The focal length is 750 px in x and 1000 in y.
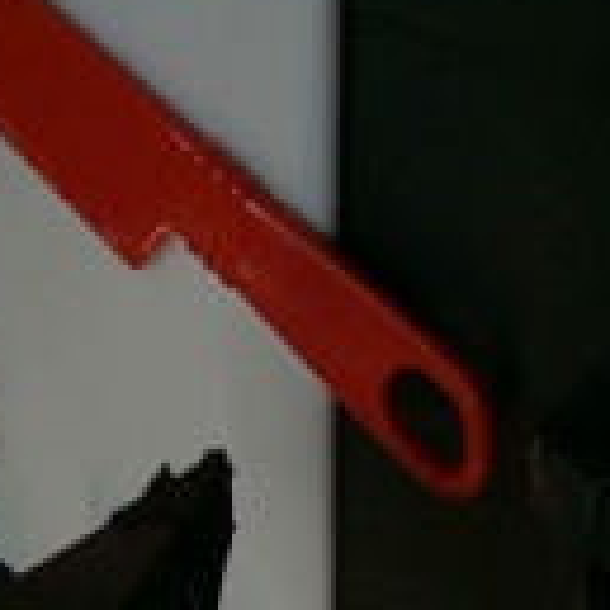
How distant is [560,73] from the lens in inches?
4.11

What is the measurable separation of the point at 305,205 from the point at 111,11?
0.175ft

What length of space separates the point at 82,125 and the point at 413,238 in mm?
85

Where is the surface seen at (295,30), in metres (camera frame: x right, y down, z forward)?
(-0.001, -0.035, 0.130)

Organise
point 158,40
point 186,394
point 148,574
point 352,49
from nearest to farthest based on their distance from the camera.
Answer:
point 148,574 < point 352,49 < point 158,40 < point 186,394

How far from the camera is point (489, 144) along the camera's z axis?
0.115 metres

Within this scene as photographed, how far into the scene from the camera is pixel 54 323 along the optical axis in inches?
8.66

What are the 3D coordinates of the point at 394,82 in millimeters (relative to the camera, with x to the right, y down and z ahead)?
(15, -27, 122)

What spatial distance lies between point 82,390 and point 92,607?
0.462ft

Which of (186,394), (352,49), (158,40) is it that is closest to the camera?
(352,49)

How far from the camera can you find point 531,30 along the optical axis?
10.5cm

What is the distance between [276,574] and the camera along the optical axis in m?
0.191

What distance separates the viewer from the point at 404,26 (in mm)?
118

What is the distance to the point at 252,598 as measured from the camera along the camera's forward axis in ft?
0.664

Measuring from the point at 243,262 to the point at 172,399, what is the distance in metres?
0.052

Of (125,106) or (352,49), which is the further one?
(125,106)

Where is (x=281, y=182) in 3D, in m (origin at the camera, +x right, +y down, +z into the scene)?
(-0.004, -0.017, 0.144)

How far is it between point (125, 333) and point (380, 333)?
0.286ft

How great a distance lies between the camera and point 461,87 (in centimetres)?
11.5

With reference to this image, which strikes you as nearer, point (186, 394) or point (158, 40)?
point (158, 40)

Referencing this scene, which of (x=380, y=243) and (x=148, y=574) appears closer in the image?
(x=148, y=574)

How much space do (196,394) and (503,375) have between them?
86 mm

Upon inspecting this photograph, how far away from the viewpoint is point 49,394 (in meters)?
0.237
